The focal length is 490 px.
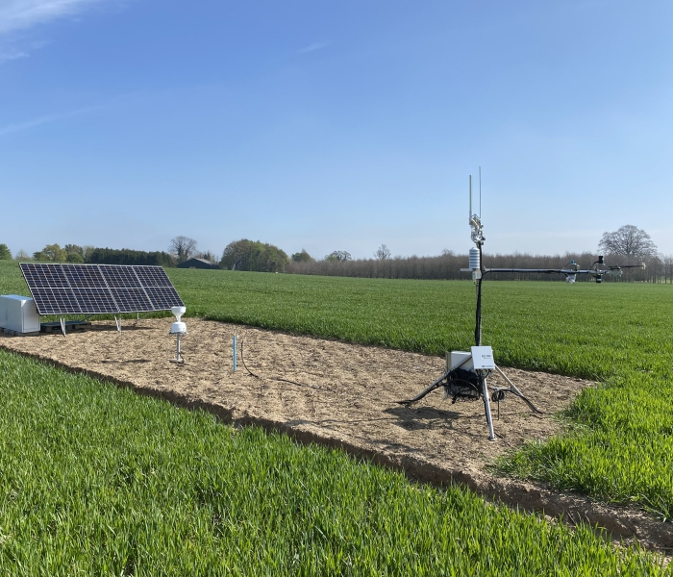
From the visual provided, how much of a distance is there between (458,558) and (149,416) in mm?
4007

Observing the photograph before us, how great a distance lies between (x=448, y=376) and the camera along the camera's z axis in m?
6.24

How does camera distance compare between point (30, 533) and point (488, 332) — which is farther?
point (488, 332)

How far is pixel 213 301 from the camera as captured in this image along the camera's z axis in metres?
21.7

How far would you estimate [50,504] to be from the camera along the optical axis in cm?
344

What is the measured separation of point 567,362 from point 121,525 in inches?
339

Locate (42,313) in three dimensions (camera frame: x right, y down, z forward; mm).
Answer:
(-7090, 615, 11750)

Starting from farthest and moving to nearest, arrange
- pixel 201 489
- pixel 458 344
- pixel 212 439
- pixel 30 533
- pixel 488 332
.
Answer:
pixel 488 332, pixel 458 344, pixel 212 439, pixel 201 489, pixel 30 533

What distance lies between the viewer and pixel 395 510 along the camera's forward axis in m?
3.38

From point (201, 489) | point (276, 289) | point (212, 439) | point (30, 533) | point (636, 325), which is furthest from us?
point (276, 289)

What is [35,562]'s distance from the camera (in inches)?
109

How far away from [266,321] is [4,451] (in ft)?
34.7

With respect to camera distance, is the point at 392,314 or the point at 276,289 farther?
the point at 276,289

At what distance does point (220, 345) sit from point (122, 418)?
230 inches

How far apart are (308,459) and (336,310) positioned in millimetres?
14943

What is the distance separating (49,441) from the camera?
4684 millimetres

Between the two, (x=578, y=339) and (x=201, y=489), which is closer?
(x=201, y=489)

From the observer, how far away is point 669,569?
9.52 feet

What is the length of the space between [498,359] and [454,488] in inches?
261

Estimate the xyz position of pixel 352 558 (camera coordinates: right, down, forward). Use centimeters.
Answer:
(9, 158, 286)

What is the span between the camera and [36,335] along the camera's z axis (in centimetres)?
1241

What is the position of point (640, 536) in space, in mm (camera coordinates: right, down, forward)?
(2227, 1812, 3562)

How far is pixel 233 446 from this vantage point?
15.1 feet
